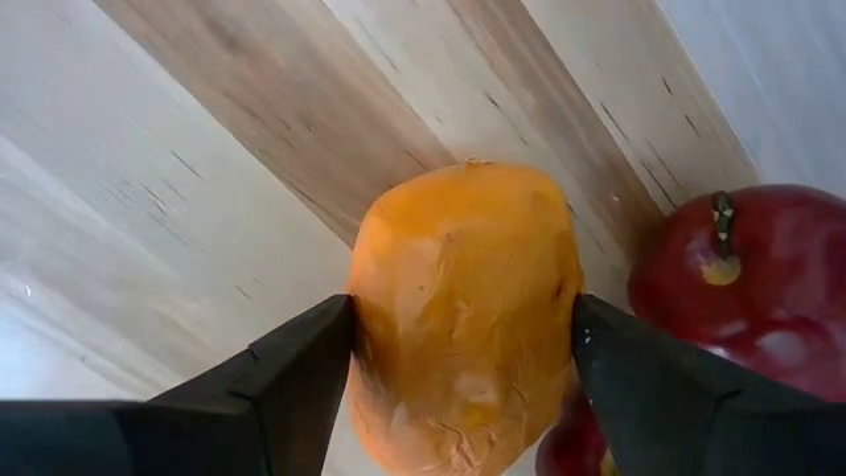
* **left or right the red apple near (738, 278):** Right
